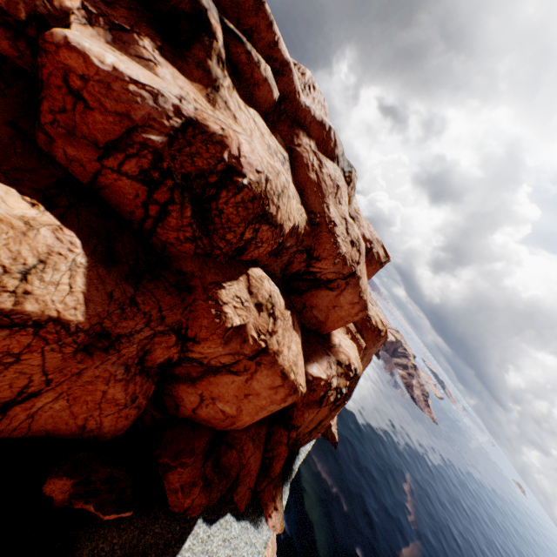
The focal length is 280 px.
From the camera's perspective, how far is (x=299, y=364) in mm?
27594

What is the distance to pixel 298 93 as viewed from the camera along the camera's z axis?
28.9m

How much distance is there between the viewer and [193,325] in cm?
1966

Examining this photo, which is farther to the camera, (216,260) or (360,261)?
(360,261)

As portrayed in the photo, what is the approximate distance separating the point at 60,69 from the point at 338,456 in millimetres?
60952

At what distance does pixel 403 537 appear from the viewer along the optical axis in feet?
168

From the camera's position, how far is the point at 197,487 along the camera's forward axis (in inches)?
924

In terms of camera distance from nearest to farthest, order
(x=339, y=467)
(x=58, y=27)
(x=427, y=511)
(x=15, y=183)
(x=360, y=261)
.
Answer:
(x=15, y=183)
(x=58, y=27)
(x=360, y=261)
(x=339, y=467)
(x=427, y=511)

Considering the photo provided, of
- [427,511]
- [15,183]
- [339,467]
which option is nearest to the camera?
[15,183]

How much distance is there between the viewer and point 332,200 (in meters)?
31.7

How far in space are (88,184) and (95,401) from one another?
44.5 feet

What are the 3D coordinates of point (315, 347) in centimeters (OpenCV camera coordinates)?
(470, 879, 3538)

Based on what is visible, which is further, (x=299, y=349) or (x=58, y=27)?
(x=299, y=349)

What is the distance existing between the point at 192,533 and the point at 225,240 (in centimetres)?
2402

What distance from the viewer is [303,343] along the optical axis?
114 ft

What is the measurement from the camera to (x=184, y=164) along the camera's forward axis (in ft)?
55.8

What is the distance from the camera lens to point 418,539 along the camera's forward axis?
55188 mm

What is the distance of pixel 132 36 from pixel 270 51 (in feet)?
44.0

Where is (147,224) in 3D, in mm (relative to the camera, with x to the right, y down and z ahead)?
(-8554, -3495, 18188)

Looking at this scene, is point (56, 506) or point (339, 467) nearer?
point (56, 506)

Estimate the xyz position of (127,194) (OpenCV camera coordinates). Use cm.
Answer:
(-916, -509, 1689)

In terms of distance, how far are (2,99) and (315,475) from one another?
52.4 metres

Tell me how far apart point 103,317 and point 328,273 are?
75.4ft
